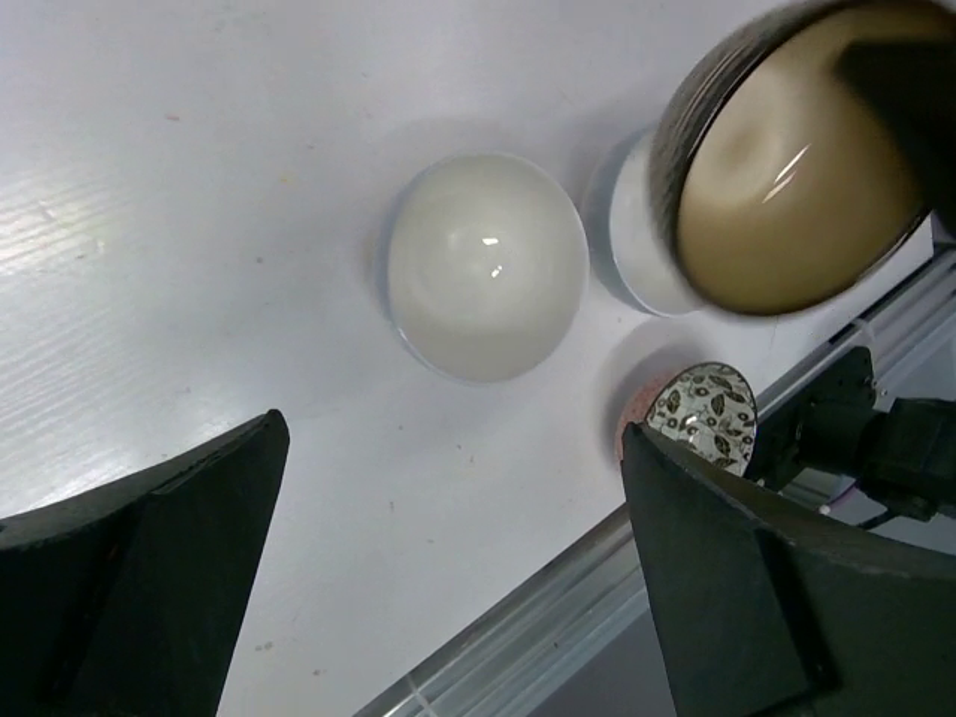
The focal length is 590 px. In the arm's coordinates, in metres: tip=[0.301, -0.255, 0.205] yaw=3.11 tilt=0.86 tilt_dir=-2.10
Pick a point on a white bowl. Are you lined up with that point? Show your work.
White bowl: pixel (486, 260)
Going straight down, the gripper lands at: (296, 345)
Gap right in the picture ~ 0.112 m
Gap up in the picture ~ 0.048 m
Picture right, in the arm's axes = (cos(yaw), sin(yaw)) = (cos(3.11), sin(3.11)) = (-1.000, 0.032)
Picture up, in the arm's axes = (-sin(yaw), cos(yaw)) = (-0.032, -1.000)
Move = gap right * picture right + gap up * picture up = 0.112 * (-1.000, 0.032) + 0.048 * (-0.032, -1.000) = (-0.114, -0.044) m
New position = tip + move = (0.301, -0.255) + (-0.114, -0.044) = (0.187, -0.299) m
Distance to move = sqrt((-0.114)**2 + (-0.044)**2) = 0.122 m
Lined up (within 0.02 m)? 0.122 >= 0.02, so no
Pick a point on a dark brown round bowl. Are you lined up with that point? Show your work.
Dark brown round bowl: pixel (719, 75)
Going straight down, the gripper lands at: (296, 345)
Gap right in the picture ~ 0.087 m
Gap up in the picture ~ 0.099 m
Picture right, in the arm's axes = (cos(yaw), sin(yaw)) = (cos(3.11), sin(3.11)) = (-1.000, 0.032)
Picture up, in the arm's axes = (-sin(yaw), cos(yaw)) = (-0.032, -1.000)
Move = gap right * picture right + gap up * picture up = 0.087 * (-1.000, 0.032) + 0.099 * (-0.032, -1.000) = (-0.090, -0.096) m
New position = tip + move = (0.301, -0.255) + (-0.090, -0.096) = (0.211, -0.351) m
Distance to move = sqrt((-0.090)**2 + (-0.096)**2) = 0.132 m
Lined up (within 0.02 m)? 0.132 >= 0.02, so no
